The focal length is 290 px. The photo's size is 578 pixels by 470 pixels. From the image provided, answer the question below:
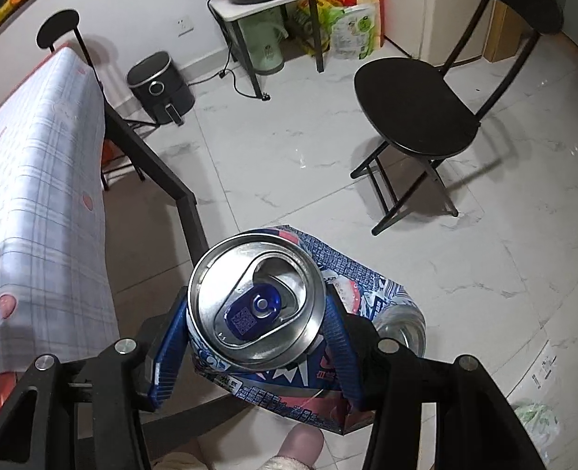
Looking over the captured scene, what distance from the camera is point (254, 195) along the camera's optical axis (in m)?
1.005

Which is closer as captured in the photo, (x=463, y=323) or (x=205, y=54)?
(x=463, y=323)

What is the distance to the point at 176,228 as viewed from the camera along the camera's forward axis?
1.007m

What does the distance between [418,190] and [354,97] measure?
1.626ft

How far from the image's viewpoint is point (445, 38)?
93.3 centimetres

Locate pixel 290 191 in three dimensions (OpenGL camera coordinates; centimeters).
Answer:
(0.5, 14.8, -98.7)

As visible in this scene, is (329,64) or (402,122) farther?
(329,64)

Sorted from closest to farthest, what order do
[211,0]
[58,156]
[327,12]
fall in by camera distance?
[58,156]
[211,0]
[327,12]

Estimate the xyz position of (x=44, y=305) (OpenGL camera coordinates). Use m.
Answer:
(-0.217, -0.070, -0.185)

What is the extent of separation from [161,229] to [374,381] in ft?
3.516

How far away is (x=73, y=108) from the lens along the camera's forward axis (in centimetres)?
33.2

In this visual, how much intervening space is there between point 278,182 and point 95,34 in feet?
3.612

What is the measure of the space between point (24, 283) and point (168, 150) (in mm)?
1115

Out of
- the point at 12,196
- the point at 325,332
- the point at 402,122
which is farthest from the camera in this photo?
the point at 402,122

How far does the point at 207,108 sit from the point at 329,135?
0.597 metres

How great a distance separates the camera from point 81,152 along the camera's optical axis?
329 millimetres

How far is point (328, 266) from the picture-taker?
0.142 meters

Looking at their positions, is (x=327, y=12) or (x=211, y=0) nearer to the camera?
(x=211, y=0)

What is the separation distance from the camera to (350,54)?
1178 mm

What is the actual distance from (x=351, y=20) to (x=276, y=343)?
136.1 cm

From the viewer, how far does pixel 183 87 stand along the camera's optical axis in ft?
3.752

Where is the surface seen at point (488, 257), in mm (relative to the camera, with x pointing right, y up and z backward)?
(672, -87, -794)

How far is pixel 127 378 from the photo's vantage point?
0.205 ft
